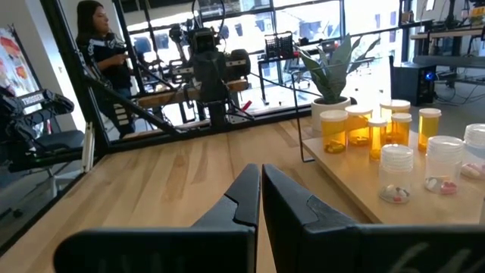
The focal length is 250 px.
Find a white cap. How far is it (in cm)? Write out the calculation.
Location: (332, 116)
Opposite edges: (320, 116), (347, 116)
Apparent span = 347 − 320 = 27 px
Actual span ≈ 4.3 cm
Depth = focal length × actual span ÷ apparent span = 250 × 4.3 ÷ 27 = 39.8 cm
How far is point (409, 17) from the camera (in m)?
3.06
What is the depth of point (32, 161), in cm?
75.3
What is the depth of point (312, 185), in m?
0.42
